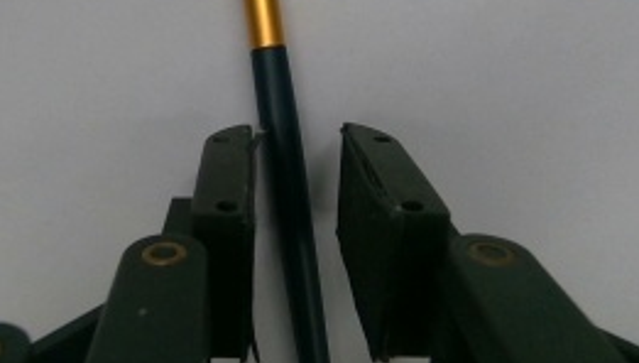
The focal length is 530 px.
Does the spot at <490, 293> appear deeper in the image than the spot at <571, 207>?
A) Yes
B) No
B)
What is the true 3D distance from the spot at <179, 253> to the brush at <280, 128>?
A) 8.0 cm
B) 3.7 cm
B)
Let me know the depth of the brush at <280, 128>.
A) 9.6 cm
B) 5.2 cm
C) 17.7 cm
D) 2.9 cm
A)
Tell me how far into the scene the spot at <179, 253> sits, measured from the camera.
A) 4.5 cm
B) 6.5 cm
B)
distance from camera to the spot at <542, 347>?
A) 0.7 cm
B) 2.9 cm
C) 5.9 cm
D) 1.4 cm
C)
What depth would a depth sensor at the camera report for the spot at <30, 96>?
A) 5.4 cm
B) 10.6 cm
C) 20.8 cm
B)
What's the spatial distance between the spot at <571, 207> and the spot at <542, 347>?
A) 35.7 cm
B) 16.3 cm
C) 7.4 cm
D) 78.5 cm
C)
